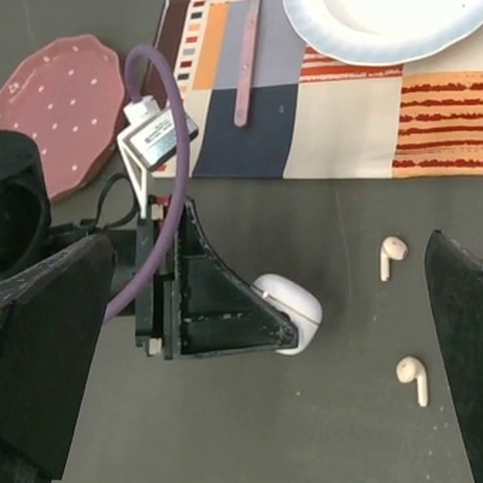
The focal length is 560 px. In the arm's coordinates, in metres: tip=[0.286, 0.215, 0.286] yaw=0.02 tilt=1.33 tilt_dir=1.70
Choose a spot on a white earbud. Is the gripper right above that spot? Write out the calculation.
White earbud: pixel (411, 370)
Where the gripper would land: (442, 356)
Gap right in the picture ≈ -0.020 m
Gap up in the picture ≈ -0.009 m
Picture right, in the arm's axes = (cos(yaw), sin(yaw)) = (cos(0.02), sin(0.02)) = (1.000, 0.020)
Picture up, in the arm's axes = (-sin(yaw), cos(yaw)) = (-0.020, 1.000)
Move = gap right × picture right + gap up × picture up = -0.020 × (1.000, 0.020) + (-0.009) × (-0.020, 1.000) = (-0.020, -0.009) m
Goal = tip + move = (0.286, 0.215) + (-0.020, -0.009) = (0.266, 0.206) m
Distance to move = √((-0.020)² + (-0.009)²) = 0.022 m
Lined up (within 0.02 m)? 0.022 ≥ 0.02, so no
